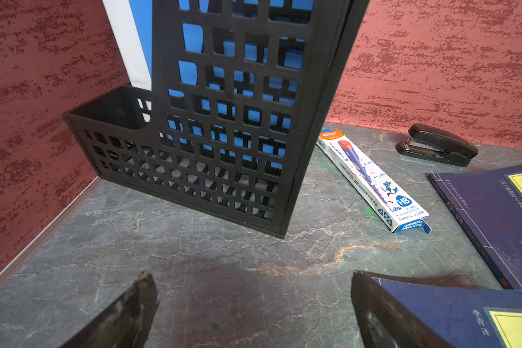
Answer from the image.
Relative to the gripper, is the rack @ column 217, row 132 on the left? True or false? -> True
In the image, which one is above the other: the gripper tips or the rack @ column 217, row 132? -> The rack @ column 217, row 132
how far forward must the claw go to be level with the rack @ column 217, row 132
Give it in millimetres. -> 98
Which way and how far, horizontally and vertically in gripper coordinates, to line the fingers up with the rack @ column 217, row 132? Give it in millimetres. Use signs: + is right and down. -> [-30, -39]
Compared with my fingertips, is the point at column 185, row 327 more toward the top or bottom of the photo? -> Bottom
